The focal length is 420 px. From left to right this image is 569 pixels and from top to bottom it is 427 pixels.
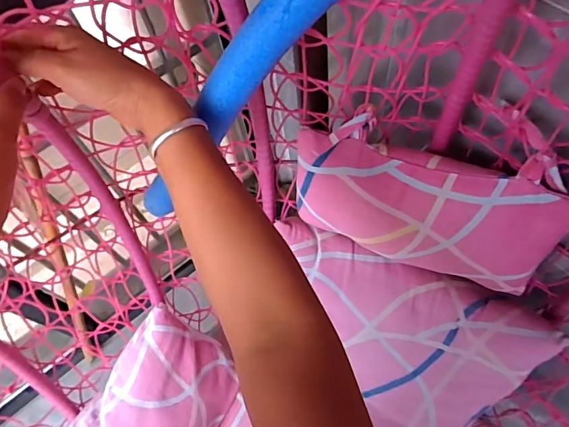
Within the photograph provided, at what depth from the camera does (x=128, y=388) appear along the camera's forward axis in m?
0.66

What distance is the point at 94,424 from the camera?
64.8cm

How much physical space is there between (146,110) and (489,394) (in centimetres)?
59.2

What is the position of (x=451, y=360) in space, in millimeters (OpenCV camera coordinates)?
(241, 212, 601)

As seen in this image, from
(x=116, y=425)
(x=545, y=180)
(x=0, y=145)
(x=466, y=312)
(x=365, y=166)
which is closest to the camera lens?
(x=0, y=145)

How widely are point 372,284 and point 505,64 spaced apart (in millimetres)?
370

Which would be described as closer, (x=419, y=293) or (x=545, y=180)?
(x=545, y=180)

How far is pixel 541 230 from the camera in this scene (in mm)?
436

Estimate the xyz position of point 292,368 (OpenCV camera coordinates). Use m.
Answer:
(0.005, 0.098, 0.265)

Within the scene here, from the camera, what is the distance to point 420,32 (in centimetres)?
34.0

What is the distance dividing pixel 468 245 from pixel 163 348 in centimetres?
48.5

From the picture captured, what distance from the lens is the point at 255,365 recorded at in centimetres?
28.4

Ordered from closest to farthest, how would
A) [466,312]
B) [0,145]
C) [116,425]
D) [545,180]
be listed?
[0,145] < [545,180] < [466,312] < [116,425]

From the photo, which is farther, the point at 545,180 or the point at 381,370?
the point at 381,370

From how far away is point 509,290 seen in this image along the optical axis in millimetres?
536

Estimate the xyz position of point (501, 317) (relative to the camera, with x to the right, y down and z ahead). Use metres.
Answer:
(0.294, 0.140, 0.561)

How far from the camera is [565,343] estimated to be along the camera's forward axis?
0.51 meters

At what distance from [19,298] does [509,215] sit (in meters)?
0.61

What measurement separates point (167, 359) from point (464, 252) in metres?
0.48

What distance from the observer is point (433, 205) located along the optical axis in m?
0.48

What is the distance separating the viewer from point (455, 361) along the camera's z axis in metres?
0.60

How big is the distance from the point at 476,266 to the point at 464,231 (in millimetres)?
57

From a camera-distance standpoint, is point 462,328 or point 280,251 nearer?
point 280,251
